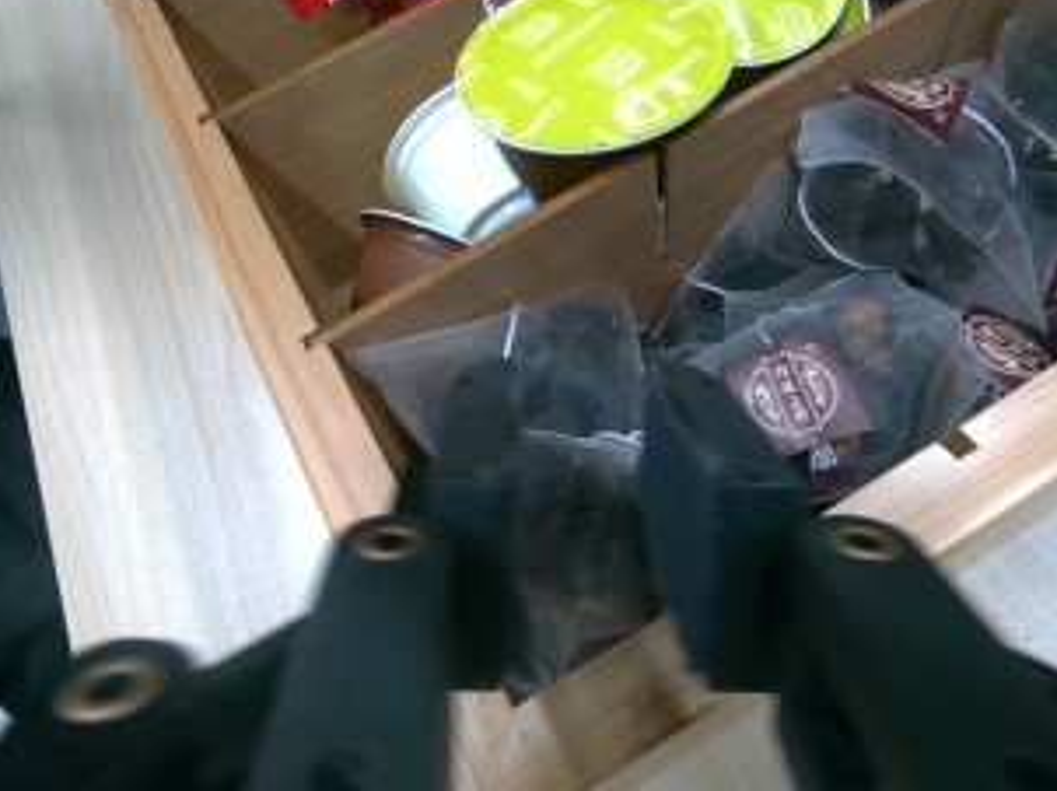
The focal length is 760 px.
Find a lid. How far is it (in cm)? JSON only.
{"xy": [593, 64], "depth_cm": 13.9}
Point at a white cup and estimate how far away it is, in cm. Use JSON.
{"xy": [449, 180], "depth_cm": 17.5}
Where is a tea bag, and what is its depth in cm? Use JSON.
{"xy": [904, 152], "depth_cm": 12.9}
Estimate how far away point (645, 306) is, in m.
0.171
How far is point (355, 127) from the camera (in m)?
0.182
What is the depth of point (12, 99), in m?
0.317
